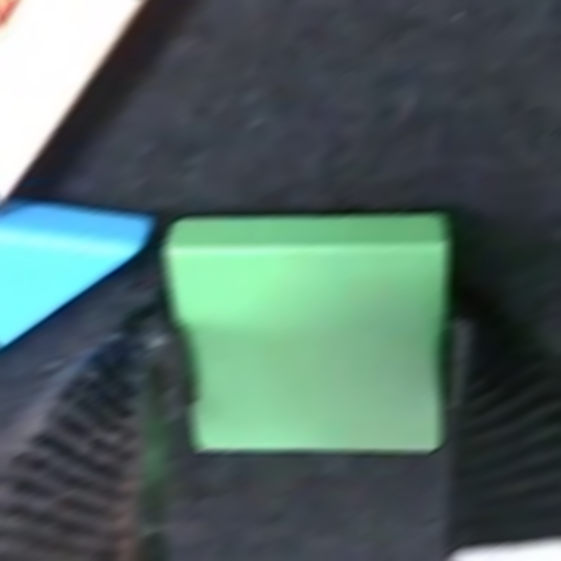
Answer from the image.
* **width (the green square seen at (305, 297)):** 0.035 m
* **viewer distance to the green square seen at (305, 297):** 0.107 m
